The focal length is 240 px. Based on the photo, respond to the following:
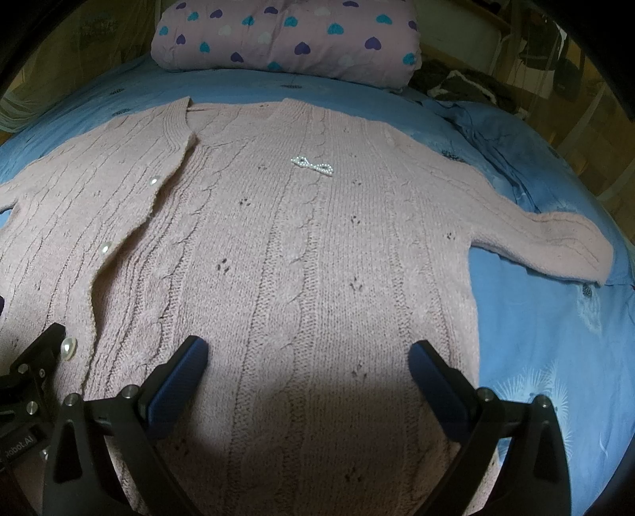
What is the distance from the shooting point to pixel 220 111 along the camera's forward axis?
25.0cm

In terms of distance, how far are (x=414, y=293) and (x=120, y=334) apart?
164 millimetres

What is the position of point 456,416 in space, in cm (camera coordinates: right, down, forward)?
(5.1, 5.0, 6.0)

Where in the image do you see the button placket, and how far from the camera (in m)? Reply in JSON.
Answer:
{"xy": [105, 249], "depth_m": 0.112}

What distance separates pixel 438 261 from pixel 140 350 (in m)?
0.184

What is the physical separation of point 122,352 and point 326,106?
41.0 cm

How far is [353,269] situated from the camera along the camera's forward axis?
0.138 meters

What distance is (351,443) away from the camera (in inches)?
3.43

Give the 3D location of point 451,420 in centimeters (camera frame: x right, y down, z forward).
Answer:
(5.1, 5.3, 6.3)

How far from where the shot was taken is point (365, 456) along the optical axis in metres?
0.084

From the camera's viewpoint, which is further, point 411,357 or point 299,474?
point 411,357

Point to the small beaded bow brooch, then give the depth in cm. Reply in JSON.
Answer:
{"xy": [305, 163], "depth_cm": 19.4}

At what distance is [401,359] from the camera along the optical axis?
0.112m

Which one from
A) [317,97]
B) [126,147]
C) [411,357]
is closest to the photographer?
[411,357]

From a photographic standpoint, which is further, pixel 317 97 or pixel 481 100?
pixel 481 100

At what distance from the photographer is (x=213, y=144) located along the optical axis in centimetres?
20.0

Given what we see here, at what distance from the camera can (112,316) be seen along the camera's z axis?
98 millimetres

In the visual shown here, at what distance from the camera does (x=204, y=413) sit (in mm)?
86

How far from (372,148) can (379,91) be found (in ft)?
1.516
